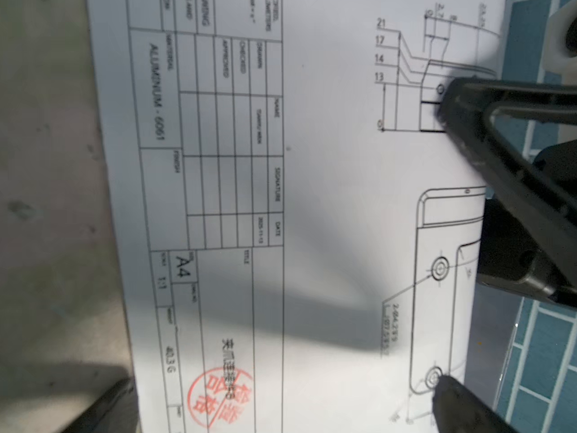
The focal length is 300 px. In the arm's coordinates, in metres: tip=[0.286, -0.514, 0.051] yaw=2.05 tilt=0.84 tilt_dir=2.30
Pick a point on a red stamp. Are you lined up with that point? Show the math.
Red stamp: at (221, 398)
Where the gripper would land if lowered vertically: (257, 371)
Error right in the image ≈ -0.010 m
Error up in the image ≈ -0.008 m
Image right, in the arm's axes = (cos(yaw), sin(yaw)) = (cos(2.05), sin(2.05)) = (-0.461, 0.887)
Image up, in the arm's axes = (-sin(yaw), cos(yaw)) = (-0.887, -0.461)
Move = error right × image right + error up × image up = -0.010 × (-0.461, 0.887) + (-0.008) × (-0.887, -0.461) = (0.012, -0.005) m
New position = tip + move = (0.286, -0.514) + (0.012, -0.005) = (0.298, -0.519) m
Distance to move = √(0.012² + (-0.005)²) = 0.013 m
Lined up (within 0.02 m)? 0.013 < 0.02, so yes
